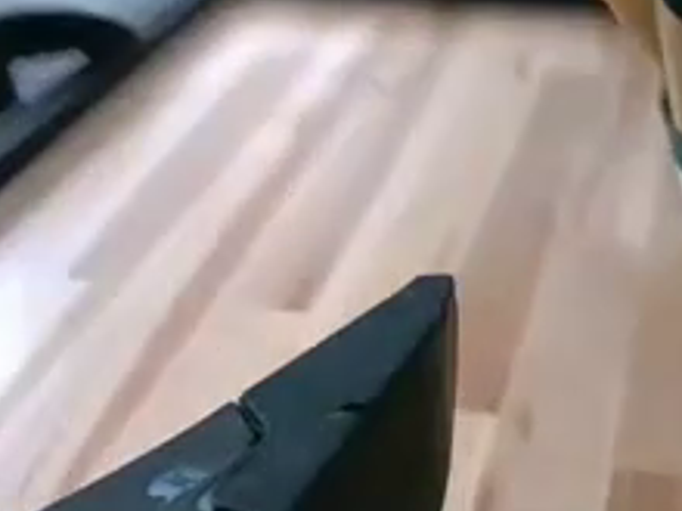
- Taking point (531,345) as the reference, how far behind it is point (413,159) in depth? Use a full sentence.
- Depth-wise, point (413,159) exceeds point (531,345) by 12.9 centimetres.
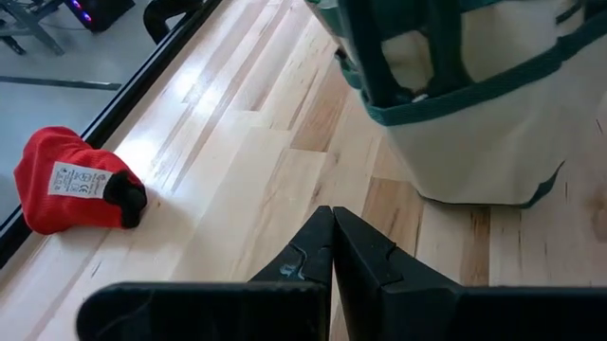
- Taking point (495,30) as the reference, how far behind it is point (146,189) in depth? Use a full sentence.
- Depth-wise, point (146,189) exceeds point (495,30) by 18.7 centimetres.
